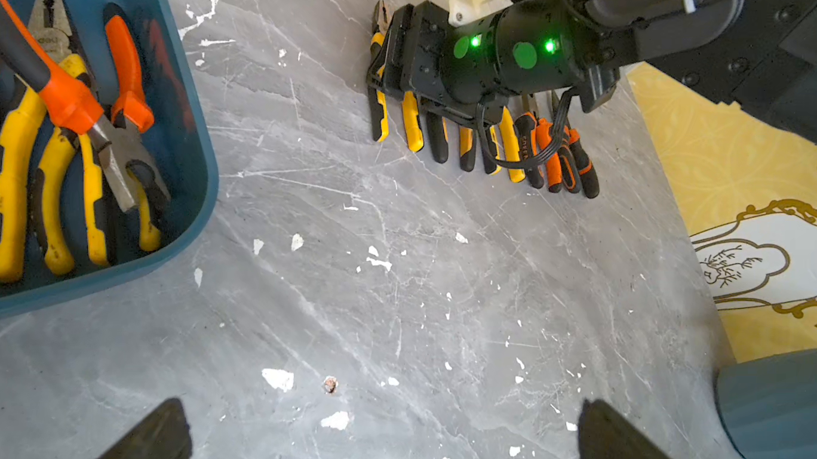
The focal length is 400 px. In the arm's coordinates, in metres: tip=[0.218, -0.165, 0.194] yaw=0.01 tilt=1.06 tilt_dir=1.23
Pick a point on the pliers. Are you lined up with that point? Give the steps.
Pliers: at (51, 145)
Going straight down, the gripper lands at: (218, 423)
Offset right in the picture ≈ -0.121 m
Offset up in the picture ≈ 0.134 m
Picture right, in the arm's axes = (cos(yaw), sin(yaw)) = (cos(0.01), sin(0.01)) = (1.000, 0.010)
Picture up, in the arm's axes = (-sin(yaw), cos(yaw)) = (-0.010, 1.000)
Move = offset right × picture right + offset up × picture up = -0.121 × (1.000, 0.010) + 0.134 × (-0.010, 1.000) = (-0.122, 0.133) m
Target = tip + move = (0.218, -0.165) + (-0.122, 0.133) = (0.096, -0.032) m
Distance to move = √((-0.122)² + 0.133²) = 0.180 m
Lined up (within 0.02 m)? 0.180 ≥ 0.02, so no
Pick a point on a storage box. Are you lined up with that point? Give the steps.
Storage box: at (186, 145)
Going straight down, the gripper lands at: (218, 423)
Offset right in the picture ≈ -0.052 m
Offset up in the picture ≈ 0.140 m
Picture right, in the arm's axes = (cos(yaw), sin(yaw)) = (cos(0.01), sin(0.01)) = (1.000, 0.010)
Picture up, in the arm's axes = (-sin(yaw), cos(yaw)) = (-0.010, 1.000)
Move = offset right × picture right + offset up × picture up = -0.052 × (1.000, 0.010) + 0.140 × (-0.010, 1.000) = (-0.053, 0.139) m
Target = tip + move = (0.218, -0.165) + (-0.053, 0.139) = (0.165, -0.026) m
Distance to move = √((-0.053)² + 0.139²) = 0.149 m
Lined up (within 0.02 m)? 0.149 ≥ 0.02, so no
